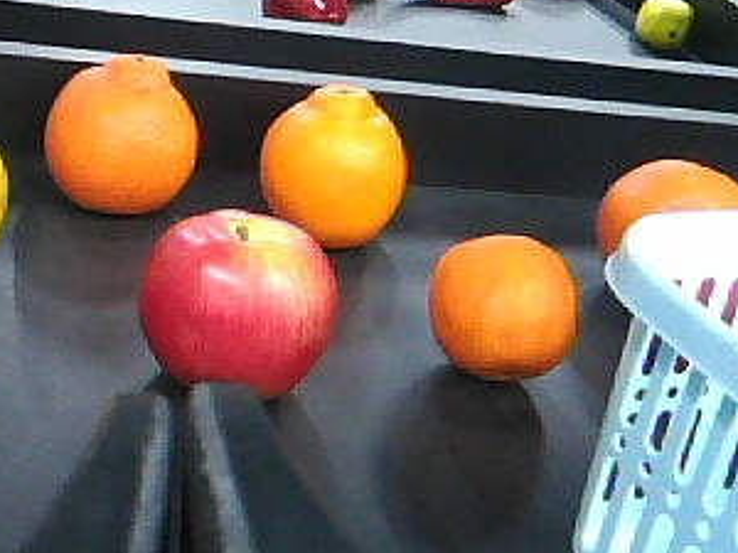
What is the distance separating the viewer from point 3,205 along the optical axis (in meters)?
0.634

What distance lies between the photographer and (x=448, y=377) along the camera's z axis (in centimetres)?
66.7

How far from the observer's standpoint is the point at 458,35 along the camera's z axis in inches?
48.88

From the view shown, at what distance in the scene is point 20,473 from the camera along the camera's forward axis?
19.98 inches

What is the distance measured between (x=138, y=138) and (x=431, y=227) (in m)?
0.225

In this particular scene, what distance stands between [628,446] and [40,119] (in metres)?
0.448

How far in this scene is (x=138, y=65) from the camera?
72.0cm

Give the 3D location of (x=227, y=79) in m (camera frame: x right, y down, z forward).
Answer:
(-0.093, -0.131, 0.800)

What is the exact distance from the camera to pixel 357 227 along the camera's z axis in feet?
2.462

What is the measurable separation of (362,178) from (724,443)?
12.97 inches

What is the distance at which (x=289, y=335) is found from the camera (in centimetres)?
56.4

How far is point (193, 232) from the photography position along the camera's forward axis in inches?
22.55

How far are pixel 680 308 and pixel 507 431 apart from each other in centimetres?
19.6

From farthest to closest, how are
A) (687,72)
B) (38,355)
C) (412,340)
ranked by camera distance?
(687,72) → (412,340) → (38,355)

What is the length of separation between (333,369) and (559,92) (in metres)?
0.453

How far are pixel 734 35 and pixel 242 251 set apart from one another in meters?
0.878

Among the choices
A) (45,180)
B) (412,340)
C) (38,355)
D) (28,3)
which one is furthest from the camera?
(28,3)

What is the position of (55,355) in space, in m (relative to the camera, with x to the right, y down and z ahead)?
(-0.155, 0.041, 0.592)

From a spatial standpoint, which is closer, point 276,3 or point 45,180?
point 45,180

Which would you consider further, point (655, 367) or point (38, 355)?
point (38, 355)

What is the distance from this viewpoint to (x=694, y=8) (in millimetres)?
1358

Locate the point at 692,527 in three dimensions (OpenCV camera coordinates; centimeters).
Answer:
(11.5, 9.0, 47.7)

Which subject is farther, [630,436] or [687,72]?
[687,72]
